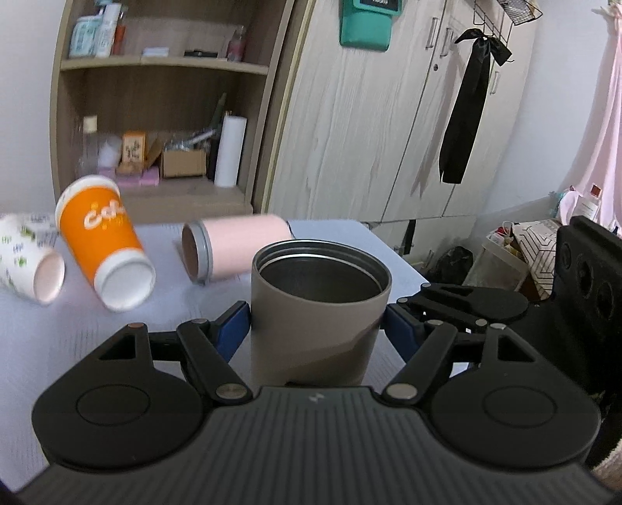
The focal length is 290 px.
Estimate how far from the lens point (493, 172) is. In cm, please.
Answer: The camera depth at point (493, 172) is 115.8cm.
Tell me how far into the scene point (533, 256) sits, measured from the camera. In cm, please.
Answer: Relative to the camera, point (533, 256) sits at a depth of 54.4cm.
I want to know how far the taupe metal cup is from the camera. In cm, please. (Use 'absent' if it's out of view.)
Answer: The taupe metal cup is at a depth of 11.0cm.
Find a pink tumbler and give the pixel. (Use 'absent' if it's out of view.)
Answer: (237, 249)
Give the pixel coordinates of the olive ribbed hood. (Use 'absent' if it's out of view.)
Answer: absent
At which pixel can you see the orange paper cup, and how far away, in cm? (Use 'absent' if it's out of view.)
Answer: (105, 249), 19.9cm
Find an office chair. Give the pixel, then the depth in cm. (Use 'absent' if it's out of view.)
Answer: absent
